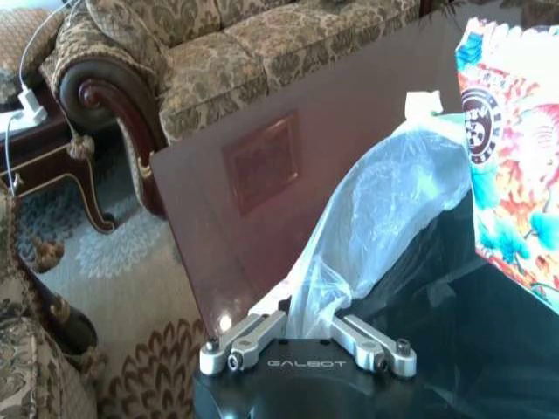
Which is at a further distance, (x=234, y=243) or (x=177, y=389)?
(x=177, y=389)

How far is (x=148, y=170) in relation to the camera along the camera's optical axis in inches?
52.05

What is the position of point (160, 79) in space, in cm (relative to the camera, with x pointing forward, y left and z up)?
(133.5, 57.3, 46.1)

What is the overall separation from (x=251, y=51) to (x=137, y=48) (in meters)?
0.542

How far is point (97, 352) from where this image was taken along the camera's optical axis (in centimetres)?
103.0

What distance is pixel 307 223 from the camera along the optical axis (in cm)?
67.0

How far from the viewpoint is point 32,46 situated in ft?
4.197

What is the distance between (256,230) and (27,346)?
0.560 metres

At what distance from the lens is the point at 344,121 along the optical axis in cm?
89.7

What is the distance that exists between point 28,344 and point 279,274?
59.7cm

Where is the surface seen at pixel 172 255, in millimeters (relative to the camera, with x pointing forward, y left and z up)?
(1363, 527, -160)

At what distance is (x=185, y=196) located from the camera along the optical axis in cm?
78.8

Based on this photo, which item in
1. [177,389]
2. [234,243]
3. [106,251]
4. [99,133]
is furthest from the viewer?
[106,251]

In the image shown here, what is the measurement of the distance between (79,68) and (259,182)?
842 millimetres

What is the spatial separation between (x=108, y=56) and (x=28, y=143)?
428 millimetres

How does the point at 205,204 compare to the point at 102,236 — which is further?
the point at 102,236

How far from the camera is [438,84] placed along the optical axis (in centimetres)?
96.3

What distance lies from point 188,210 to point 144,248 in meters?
0.804

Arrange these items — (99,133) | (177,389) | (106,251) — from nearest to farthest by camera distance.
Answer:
(177,389) < (99,133) < (106,251)

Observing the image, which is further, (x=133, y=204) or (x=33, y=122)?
(x=133, y=204)

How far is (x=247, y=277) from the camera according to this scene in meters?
0.604

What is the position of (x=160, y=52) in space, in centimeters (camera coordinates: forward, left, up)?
(135.4, 58.2, 56.4)

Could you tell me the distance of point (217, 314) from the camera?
564 millimetres
